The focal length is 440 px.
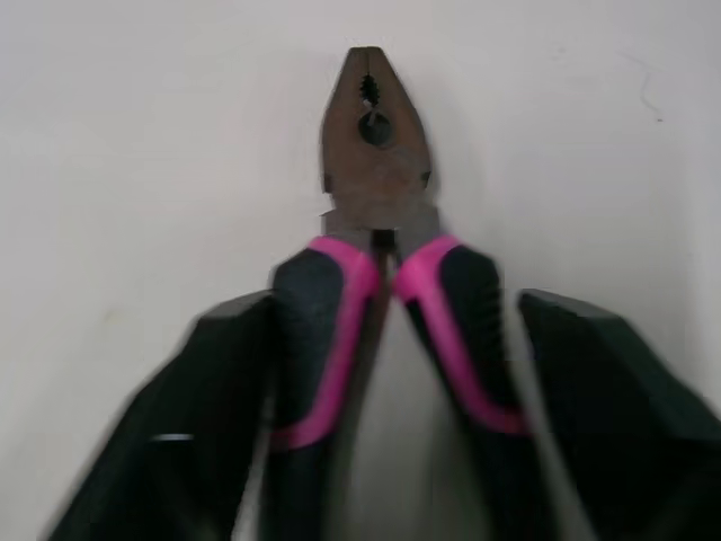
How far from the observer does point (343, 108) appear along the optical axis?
0.114 meters

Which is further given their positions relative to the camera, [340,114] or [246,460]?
[340,114]

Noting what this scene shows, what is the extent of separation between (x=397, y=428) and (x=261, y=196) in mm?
64

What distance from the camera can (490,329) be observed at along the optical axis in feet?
0.285

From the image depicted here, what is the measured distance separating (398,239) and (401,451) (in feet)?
0.148

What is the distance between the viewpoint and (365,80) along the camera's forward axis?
11.9 centimetres

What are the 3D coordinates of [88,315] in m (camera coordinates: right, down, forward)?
(-0.060, 0.011, 0.098)

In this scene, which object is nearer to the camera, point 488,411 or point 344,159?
point 488,411

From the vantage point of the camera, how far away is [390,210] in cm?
10.4

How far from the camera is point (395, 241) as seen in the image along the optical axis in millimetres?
102

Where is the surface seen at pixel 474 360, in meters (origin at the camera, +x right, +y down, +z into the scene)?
(0.022, 0.018, 0.083)

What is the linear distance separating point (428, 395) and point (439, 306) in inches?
0.81

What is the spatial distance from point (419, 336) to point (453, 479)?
0.029m

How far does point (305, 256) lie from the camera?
3.81 inches

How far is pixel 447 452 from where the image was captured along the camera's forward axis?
0.295ft

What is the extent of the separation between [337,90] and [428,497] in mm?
99

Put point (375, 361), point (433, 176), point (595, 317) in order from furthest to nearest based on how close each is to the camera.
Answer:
1. point (433, 176)
2. point (375, 361)
3. point (595, 317)

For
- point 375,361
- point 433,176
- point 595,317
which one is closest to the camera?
point 595,317

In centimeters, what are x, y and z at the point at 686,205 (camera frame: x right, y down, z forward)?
(9.2, -1.7, 12.3)

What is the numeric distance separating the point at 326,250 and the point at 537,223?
0.059 metres

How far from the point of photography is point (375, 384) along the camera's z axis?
0.309 ft

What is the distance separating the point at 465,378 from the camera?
8.3cm

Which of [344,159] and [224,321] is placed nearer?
[224,321]
